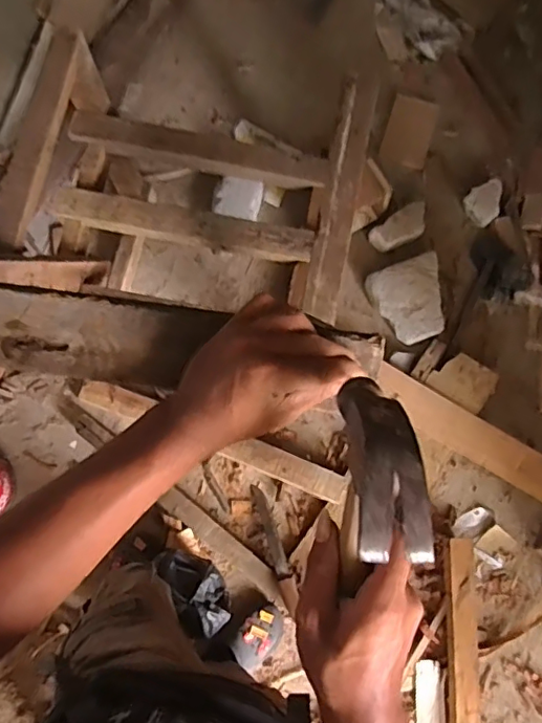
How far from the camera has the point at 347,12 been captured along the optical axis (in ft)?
5.792

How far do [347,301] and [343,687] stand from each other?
127.8 centimetres

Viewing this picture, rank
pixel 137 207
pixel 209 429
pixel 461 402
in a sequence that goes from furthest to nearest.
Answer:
pixel 461 402, pixel 137 207, pixel 209 429

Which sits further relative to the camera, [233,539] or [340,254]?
[233,539]

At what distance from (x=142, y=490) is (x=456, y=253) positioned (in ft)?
4.481

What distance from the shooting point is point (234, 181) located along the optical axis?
1.521m

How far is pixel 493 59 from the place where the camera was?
170.0cm

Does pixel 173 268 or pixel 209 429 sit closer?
pixel 209 429

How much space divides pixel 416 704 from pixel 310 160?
1201mm

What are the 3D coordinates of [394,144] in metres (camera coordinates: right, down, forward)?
(0.333, -0.577, 1.683)

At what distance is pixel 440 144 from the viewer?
1.666 metres

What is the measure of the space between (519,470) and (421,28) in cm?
123.8

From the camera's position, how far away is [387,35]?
1747mm

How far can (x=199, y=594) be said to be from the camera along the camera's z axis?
1.169 metres

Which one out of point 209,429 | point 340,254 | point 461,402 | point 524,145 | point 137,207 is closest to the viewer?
point 209,429

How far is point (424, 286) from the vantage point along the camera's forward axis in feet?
4.863

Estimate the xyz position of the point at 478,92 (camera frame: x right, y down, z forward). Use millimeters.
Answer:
(553, -706, 1682)

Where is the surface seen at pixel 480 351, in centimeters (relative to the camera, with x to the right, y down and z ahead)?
(52.0, -1.7, 148.5)

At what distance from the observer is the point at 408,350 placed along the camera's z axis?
1.495 m

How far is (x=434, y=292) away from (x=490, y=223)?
0.258 meters

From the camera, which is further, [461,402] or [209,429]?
[461,402]

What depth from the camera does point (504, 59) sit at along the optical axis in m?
1.688

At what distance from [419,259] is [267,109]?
567mm
